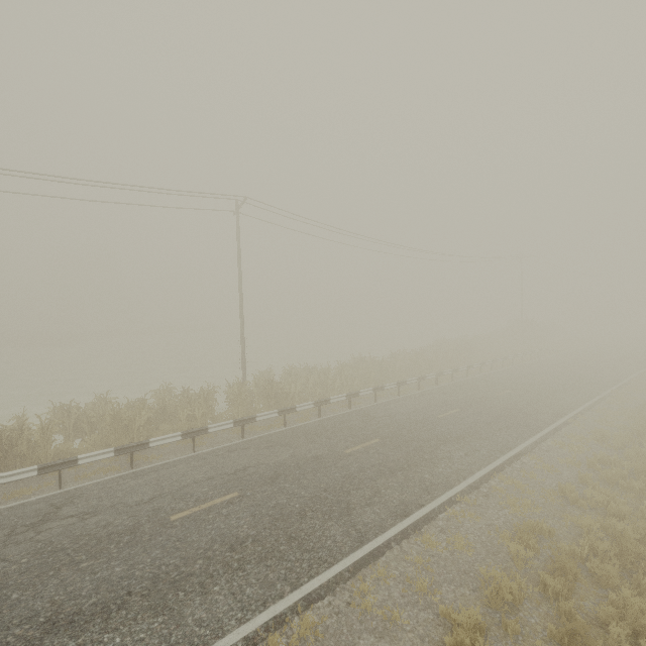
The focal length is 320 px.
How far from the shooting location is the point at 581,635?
16.8ft

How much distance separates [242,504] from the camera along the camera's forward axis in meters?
8.66

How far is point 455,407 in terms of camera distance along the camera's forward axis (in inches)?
656

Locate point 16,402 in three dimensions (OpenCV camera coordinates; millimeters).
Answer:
(-20451, 5290, 21562)

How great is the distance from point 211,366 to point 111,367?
1046 centimetres

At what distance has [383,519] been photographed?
26.7 ft

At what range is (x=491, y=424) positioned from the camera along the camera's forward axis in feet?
47.1

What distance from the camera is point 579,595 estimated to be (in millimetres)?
6219

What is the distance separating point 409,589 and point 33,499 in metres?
10.3

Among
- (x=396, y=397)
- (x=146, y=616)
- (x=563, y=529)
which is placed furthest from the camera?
(x=396, y=397)

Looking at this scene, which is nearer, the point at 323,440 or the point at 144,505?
the point at 144,505

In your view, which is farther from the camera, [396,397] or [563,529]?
[396,397]

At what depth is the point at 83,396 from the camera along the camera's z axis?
22.7 m

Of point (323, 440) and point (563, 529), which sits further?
point (323, 440)

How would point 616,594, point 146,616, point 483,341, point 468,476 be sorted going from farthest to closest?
point 483,341 → point 468,476 → point 616,594 → point 146,616

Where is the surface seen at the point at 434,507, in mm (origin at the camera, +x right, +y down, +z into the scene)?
(2997, 4950, 8680)

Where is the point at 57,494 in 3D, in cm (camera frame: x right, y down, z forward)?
(-774, 498, 940)
